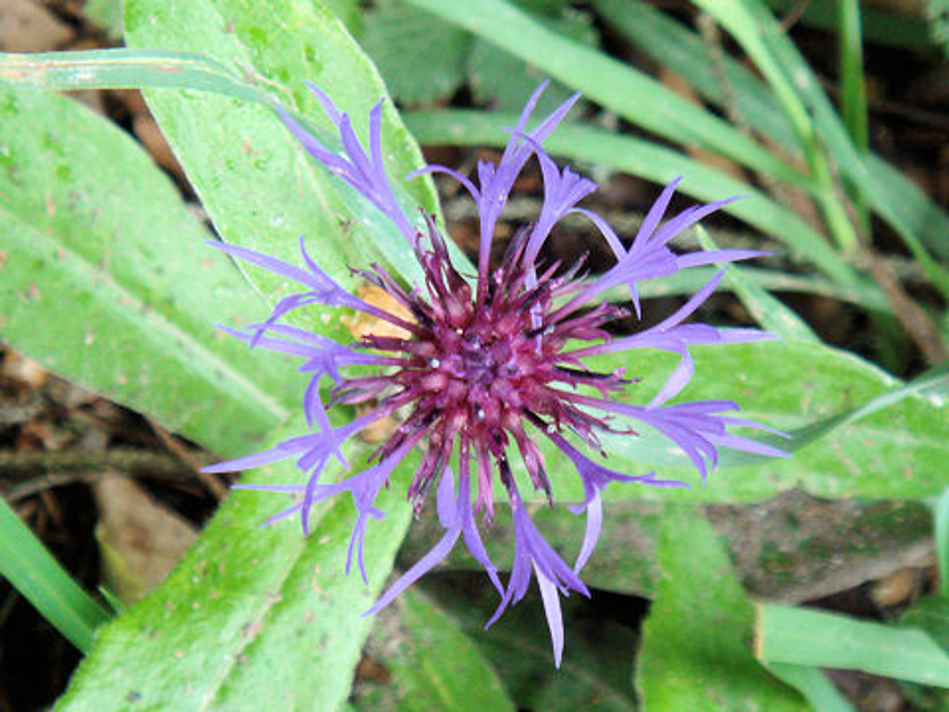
Query: What depth would a depth sensor at the camera report for the purple petal at pixel 552,616? Give it in mm. Just the number.
Result: 151
